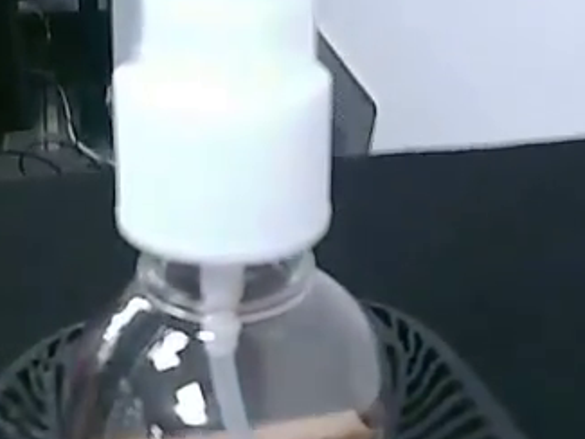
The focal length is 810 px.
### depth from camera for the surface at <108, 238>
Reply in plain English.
The surface at <108, 238> sits about 26.5cm away.

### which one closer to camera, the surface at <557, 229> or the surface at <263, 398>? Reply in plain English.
The surface at <263, 398>, I think.

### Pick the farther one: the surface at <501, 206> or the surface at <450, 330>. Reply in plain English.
The surface at <501, 206> is deeper.

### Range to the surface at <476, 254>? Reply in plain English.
It's 26.0cm away.

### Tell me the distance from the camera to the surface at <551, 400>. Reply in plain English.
The surface at <551, 400> sits about 22.0cm away.

